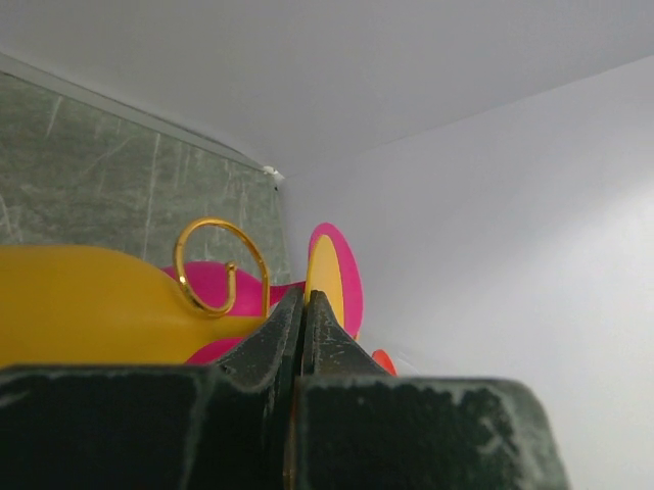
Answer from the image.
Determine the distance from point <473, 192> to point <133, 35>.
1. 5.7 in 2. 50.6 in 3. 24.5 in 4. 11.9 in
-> 3. 24.5 in
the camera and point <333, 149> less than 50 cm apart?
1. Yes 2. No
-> 2. No
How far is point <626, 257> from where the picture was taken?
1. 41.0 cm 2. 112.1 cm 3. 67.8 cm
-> 3. 67.8 cm
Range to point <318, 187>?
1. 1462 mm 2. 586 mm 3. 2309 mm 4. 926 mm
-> 4. 926 mm
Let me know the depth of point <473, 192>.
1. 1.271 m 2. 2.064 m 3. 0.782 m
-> 3. 0.782 m
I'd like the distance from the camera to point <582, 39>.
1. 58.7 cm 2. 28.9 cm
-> 1. 58.7 cm
